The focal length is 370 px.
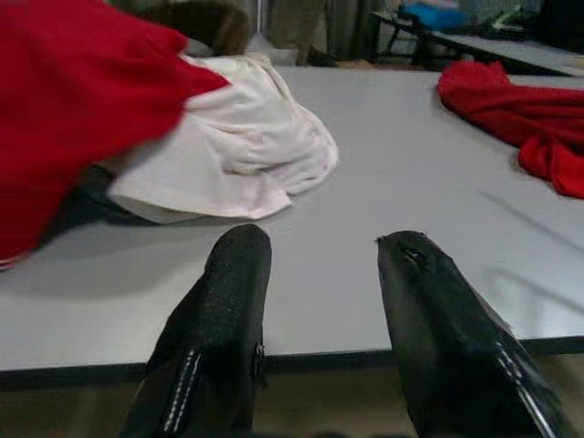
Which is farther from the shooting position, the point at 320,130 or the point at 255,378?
the point at 320,130

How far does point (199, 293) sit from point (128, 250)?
0.626 feet

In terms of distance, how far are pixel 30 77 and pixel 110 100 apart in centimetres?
4.2

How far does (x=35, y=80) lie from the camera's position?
202 millimetres

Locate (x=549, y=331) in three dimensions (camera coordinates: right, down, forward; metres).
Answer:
(0.148, 0.065, 0.210)

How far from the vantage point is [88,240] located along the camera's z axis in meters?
0.240

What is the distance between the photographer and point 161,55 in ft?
0.792

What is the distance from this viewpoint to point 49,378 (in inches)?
6.57

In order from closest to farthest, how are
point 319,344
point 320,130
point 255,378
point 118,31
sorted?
point 255,378, point 319,344, point 118,31, point 320,130

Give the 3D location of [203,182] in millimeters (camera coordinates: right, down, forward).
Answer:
(-63, -25, 265)

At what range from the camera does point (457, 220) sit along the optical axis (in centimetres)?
30.1

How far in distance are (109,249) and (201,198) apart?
0.067m

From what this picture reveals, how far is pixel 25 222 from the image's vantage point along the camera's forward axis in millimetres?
215

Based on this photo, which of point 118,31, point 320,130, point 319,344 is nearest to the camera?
point 319,344

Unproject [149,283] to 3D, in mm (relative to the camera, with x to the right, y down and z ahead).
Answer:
(-83, 38, 214)

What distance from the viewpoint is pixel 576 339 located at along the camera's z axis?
0.210 metres

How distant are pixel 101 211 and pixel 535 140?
45.3cm

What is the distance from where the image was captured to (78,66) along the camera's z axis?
0.693 ft

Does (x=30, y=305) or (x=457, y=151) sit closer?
(x=30, y=305)

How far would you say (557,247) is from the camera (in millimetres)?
279

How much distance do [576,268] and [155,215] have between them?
0.978 ft

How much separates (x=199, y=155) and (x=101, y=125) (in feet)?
0.236

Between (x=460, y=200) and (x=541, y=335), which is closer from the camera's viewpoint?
(x=541, y=335)
